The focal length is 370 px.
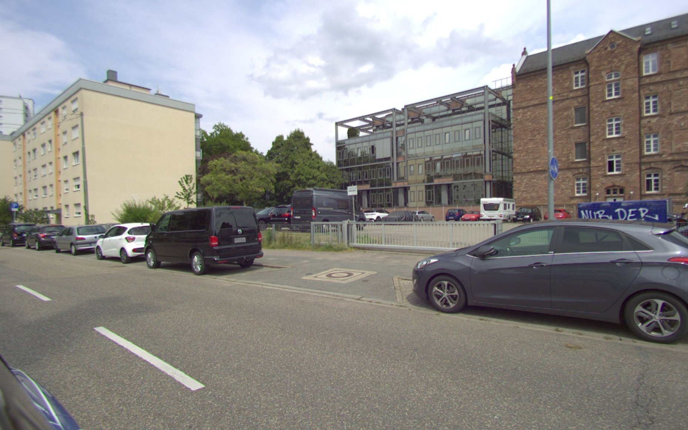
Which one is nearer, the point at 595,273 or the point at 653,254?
the point at 653,254

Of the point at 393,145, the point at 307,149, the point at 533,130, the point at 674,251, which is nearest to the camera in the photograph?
the point at 674,251

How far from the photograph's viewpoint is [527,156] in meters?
44.3

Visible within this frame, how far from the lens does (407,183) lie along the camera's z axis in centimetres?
5450

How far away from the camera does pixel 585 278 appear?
4.89 meters

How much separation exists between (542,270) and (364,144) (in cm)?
5595

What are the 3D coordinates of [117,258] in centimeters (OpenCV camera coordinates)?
(-906, 169, 1460)

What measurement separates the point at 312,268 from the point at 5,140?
7694 centimetres

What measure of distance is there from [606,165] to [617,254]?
4214cm

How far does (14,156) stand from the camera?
60.0m

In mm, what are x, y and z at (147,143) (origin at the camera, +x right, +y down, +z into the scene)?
(-23093, -8135, 43008)

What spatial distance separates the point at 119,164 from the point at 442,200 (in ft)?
132

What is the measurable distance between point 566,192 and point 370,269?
40640 mm

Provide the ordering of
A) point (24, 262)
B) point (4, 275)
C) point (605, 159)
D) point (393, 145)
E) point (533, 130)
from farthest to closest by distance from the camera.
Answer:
point (393, 145)
point (533, 130)
point (605, 159)
point (24, 262)
point (4, 275)

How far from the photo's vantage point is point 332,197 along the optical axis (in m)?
22.0

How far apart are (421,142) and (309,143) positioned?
1985 centimetres

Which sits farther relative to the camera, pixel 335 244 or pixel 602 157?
pixel 602 157

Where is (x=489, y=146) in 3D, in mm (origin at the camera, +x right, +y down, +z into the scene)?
(18702, -8584, 47603)

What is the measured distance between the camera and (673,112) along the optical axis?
3592 cm

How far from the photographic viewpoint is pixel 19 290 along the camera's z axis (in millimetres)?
7603

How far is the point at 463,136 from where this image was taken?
49.1 metres

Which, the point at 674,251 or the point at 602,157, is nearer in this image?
the point at 674,251

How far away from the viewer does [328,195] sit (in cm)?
2185
